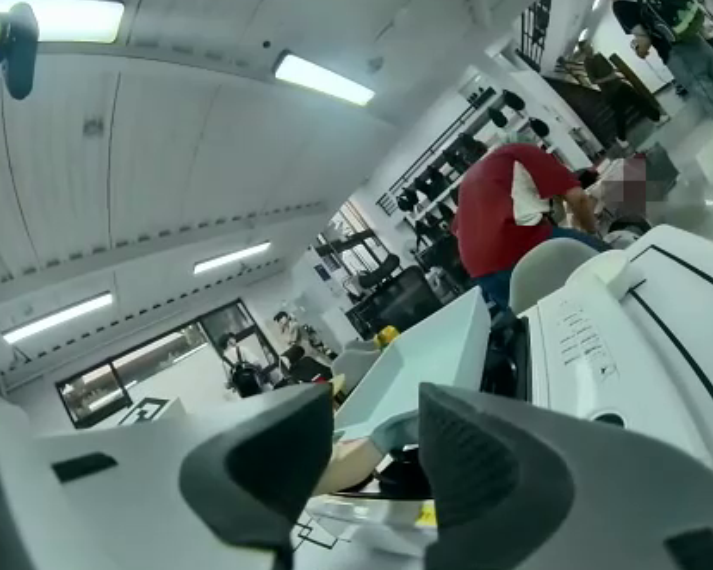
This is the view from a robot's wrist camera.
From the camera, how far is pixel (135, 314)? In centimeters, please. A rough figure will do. 318 centimeters
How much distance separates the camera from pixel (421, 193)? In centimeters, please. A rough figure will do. 306 centimeters
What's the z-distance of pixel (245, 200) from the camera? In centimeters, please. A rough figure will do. 296 centimeters
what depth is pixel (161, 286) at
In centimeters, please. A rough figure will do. 314 centimeters
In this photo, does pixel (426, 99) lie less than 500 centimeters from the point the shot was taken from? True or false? true
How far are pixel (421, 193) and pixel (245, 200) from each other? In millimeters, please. 2178 millimeters
